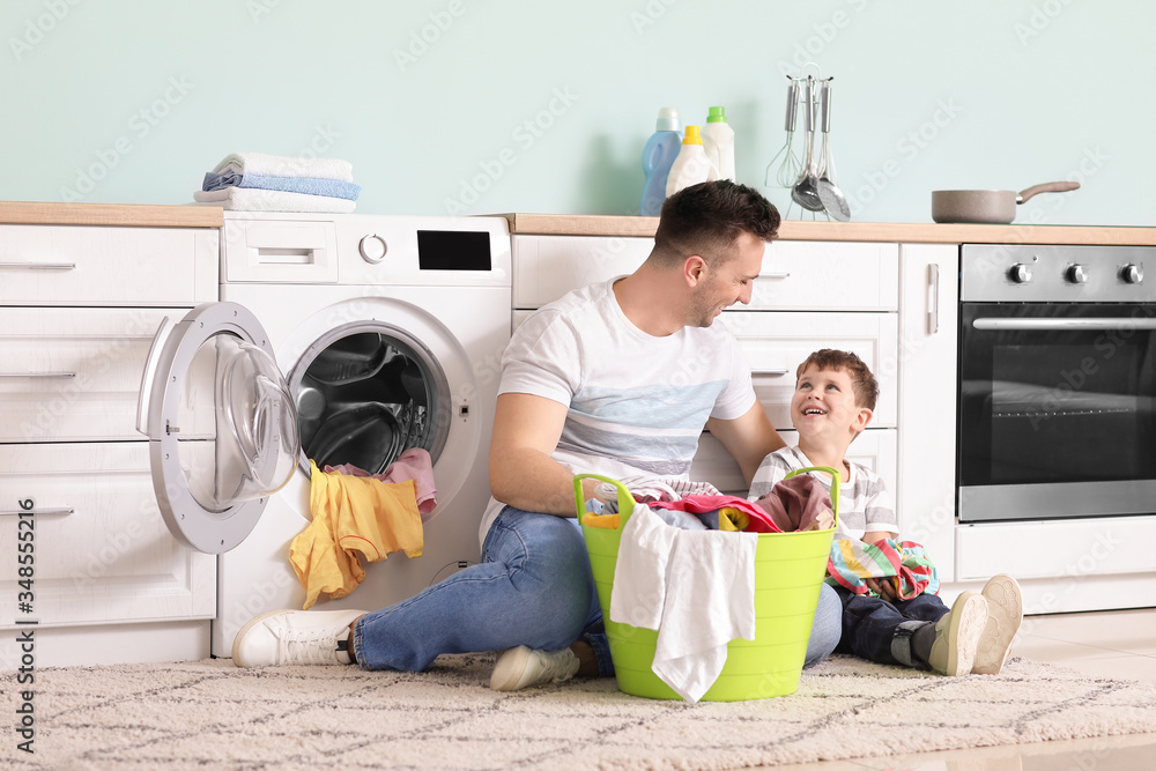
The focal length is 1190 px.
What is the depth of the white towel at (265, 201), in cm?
230.3
